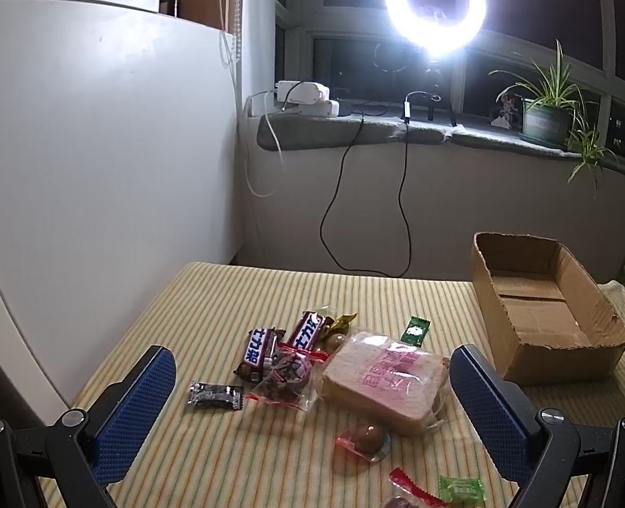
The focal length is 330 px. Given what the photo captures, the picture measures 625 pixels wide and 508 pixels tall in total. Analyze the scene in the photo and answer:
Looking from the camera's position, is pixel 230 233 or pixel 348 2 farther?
pixel 348 2

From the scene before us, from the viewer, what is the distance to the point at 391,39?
3.843ft

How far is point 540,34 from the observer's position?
3.236ft

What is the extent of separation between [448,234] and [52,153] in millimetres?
779

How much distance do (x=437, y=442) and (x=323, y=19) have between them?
149.5cm

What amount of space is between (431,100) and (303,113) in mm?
326

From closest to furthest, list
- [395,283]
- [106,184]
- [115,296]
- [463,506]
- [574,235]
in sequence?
1. [463,506]
2. [106,184]
3. [115,296]
4. [395,283]
5. [574,235]

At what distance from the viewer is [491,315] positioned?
0.349 meters

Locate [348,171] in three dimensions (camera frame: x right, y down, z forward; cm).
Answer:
(8.1, -18.4, 70.8)

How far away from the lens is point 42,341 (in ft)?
0.754

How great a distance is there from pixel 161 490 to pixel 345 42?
5.122 ft

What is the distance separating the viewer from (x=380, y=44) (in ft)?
3.977

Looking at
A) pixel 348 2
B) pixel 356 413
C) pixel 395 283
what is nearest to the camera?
pixel 356 413

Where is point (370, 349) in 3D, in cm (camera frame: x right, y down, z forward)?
(5.5, 9.0, 29.7)

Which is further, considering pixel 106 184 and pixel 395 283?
pixel 395 283

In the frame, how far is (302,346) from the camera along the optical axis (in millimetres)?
327

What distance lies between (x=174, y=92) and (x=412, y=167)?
20.04 inches

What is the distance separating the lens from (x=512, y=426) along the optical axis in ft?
0.200

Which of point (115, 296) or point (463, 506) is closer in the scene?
point (463, 506)

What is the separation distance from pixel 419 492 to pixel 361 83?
1.482 m

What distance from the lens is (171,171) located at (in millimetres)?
466

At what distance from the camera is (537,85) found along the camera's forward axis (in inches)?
43.23

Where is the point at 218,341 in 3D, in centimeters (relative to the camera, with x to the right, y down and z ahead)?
(-10.7, 9.9, 35.1)
